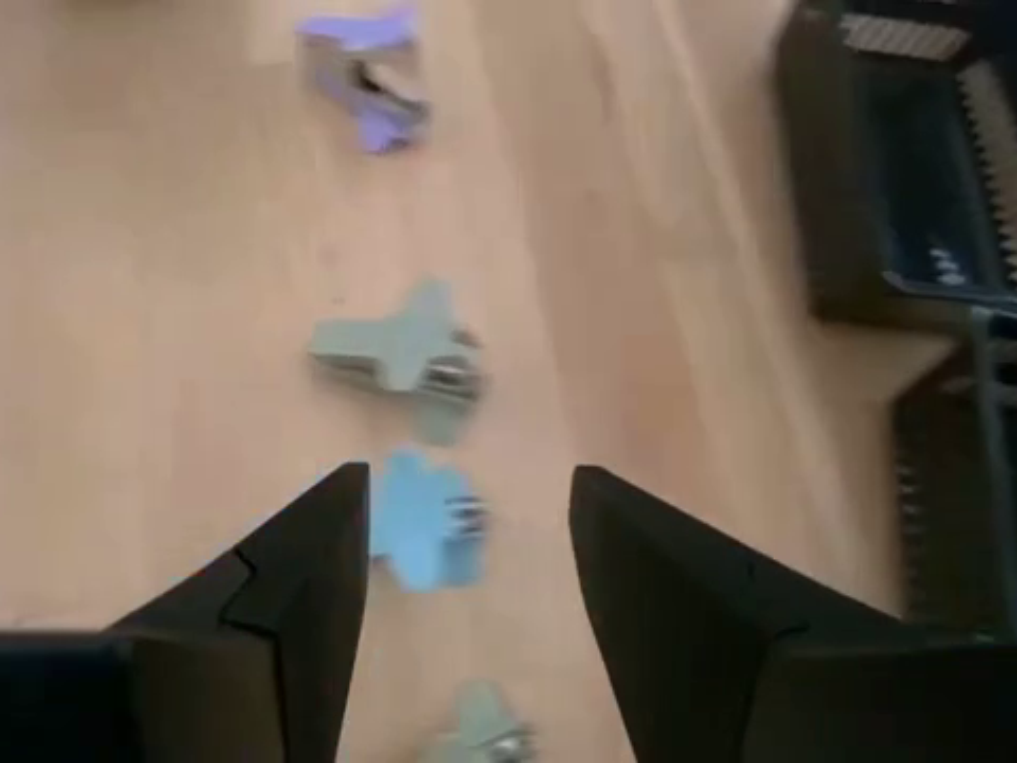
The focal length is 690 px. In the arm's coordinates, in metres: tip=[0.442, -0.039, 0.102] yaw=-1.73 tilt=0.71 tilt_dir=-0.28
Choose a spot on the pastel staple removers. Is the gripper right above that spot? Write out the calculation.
Pastel staple removers: at (422, 520)
Going straight down, the gripper lands at: (424, 548)
Gap right in the picture ≈ -0.001 m
Gap up in the picture ≈ 0.007 m
Picture right, in the arm's axes = (cos(yaw), sin(yaw)) = (cos(-1.73), sin(-1.73)) = (-0.159, -0.987)
Picture up, in the arm's axes = (-sin(yaw), cos(yaw)) = (0.987, -0.159)
Move = gap right · picture right + gap up · picture up = -0.001 · (-0.159, -0.987) + 0.007 · (0.987, -0.159) = (0.007, 0.000) m
New position = tip + move = (0.442, -0.039) + (0.007, 0.000) = (0.449, -0.039) m
Length of the move = √(0.007² + 0.000²) = 0.007 m
Lined up (within 0.02 m)? 0.007 < 0.02, so yes
